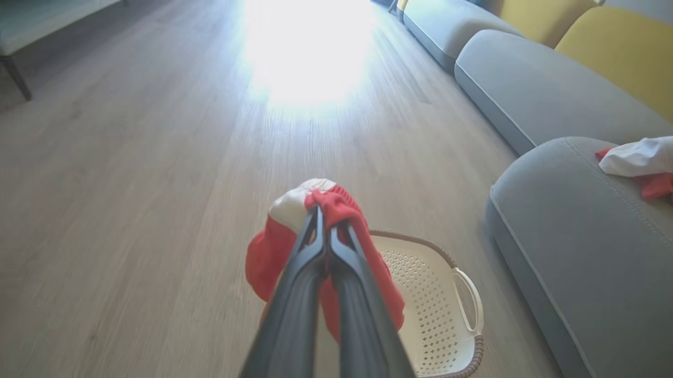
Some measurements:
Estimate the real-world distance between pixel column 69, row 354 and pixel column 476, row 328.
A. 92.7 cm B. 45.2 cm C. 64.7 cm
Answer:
C.
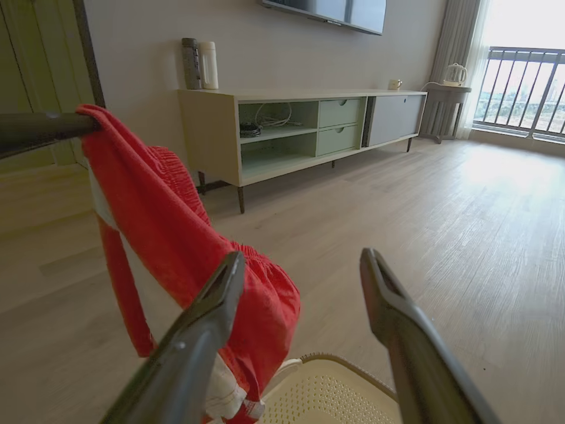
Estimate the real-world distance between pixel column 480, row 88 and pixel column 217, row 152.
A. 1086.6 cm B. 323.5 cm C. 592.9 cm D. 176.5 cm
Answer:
B.
